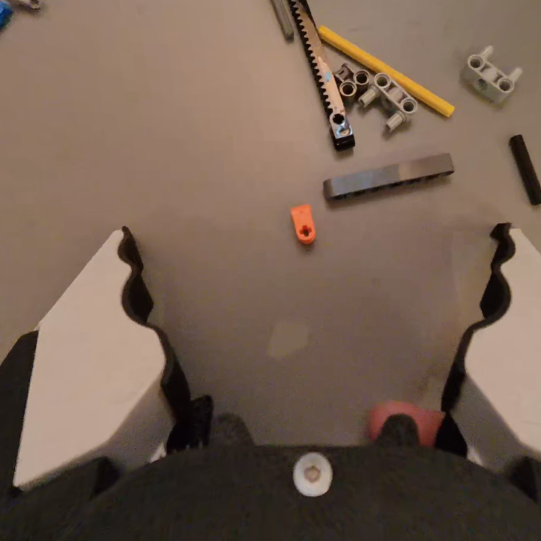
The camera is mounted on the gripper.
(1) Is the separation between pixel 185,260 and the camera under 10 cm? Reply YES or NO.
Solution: NO
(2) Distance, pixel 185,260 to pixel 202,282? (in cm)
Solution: 1.2
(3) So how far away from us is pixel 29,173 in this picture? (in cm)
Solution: 16.0
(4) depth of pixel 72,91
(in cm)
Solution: 16.1
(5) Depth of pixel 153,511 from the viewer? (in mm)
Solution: 51
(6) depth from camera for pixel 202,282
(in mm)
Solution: 145
